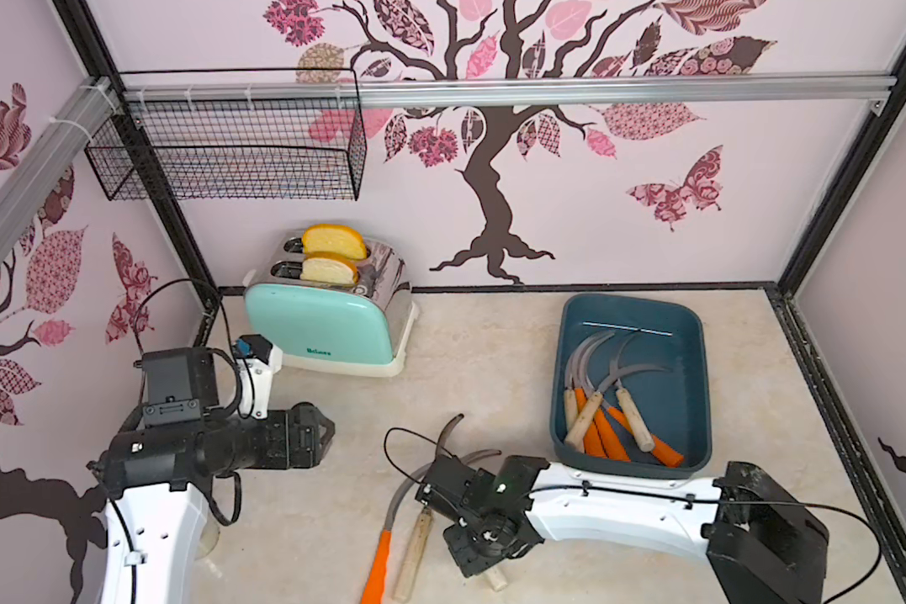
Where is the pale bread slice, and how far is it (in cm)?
(330, 267), 99.3 cm
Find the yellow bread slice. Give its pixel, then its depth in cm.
(317, 237), 102.8 cm
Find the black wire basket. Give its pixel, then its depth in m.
(138, 151), 0.998 m
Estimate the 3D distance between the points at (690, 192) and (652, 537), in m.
0.80
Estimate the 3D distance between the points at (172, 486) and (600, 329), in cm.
84.9
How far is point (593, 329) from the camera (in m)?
1.16
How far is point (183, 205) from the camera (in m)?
1.11
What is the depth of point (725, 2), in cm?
86.6
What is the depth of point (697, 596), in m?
0.86
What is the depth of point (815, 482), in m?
0.97
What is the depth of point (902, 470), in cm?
97.7
